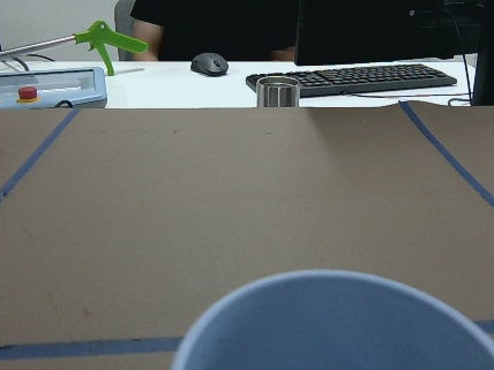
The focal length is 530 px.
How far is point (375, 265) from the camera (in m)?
0.351
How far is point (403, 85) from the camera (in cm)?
111.6
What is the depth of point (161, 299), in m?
0.313
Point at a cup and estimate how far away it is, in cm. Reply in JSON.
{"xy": [276, 90], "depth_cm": 69.8}
